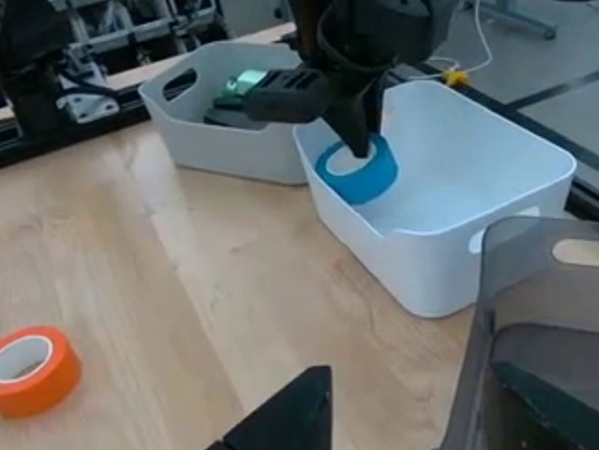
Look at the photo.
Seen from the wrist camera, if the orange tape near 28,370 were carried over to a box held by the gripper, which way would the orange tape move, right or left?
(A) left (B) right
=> B
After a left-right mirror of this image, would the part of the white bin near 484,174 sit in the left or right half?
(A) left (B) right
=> A
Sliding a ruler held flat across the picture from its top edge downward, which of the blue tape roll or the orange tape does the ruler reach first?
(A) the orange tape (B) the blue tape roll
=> B
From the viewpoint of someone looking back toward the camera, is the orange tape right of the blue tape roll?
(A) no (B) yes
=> B
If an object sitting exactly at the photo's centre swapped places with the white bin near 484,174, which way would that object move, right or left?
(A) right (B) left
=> A
